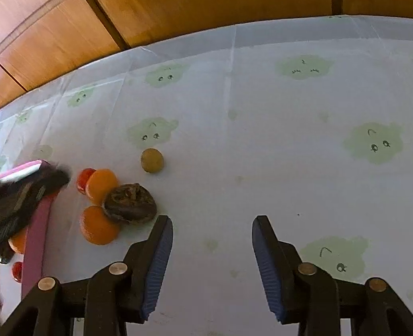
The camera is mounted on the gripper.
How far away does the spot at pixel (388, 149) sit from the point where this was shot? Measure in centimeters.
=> 17.7
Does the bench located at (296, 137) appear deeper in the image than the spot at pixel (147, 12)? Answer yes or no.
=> no
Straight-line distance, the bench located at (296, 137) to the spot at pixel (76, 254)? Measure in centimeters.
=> 25.8
